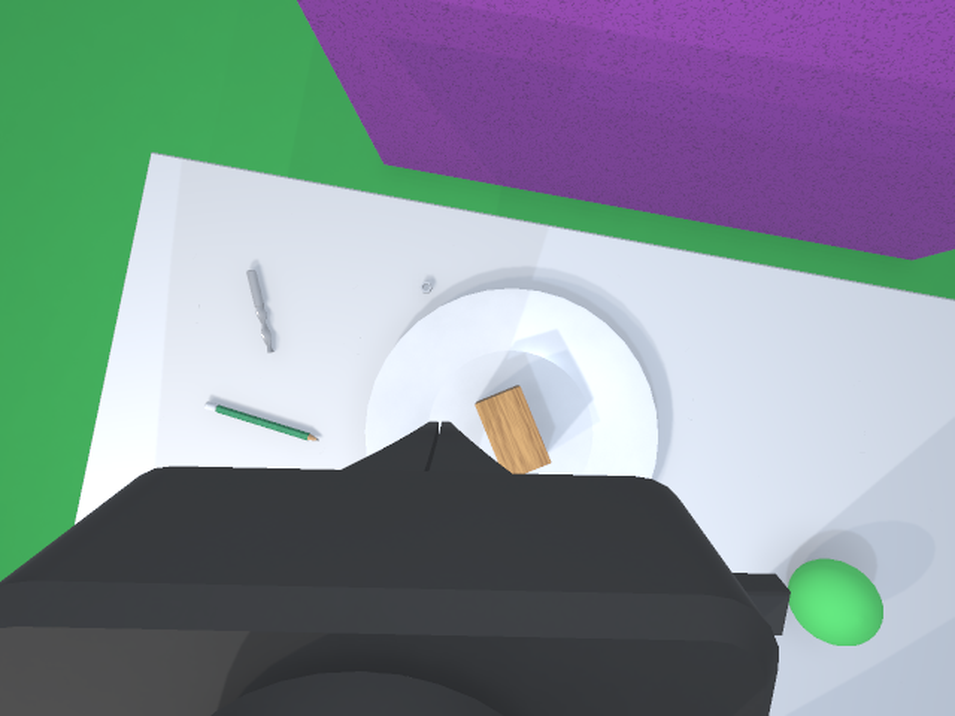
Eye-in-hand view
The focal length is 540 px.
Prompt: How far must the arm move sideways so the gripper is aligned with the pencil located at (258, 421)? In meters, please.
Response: 0.189 to the left

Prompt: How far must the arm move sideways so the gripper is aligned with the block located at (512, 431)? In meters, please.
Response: 0.041 to the right

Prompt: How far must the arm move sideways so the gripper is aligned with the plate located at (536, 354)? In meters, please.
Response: 0.065 to the right

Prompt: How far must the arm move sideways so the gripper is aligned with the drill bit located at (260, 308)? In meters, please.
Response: 0.189 to the left

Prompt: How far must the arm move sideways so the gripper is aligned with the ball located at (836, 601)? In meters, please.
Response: 0.293 to the right

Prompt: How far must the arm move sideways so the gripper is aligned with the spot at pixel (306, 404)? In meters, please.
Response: 0.147 to the left

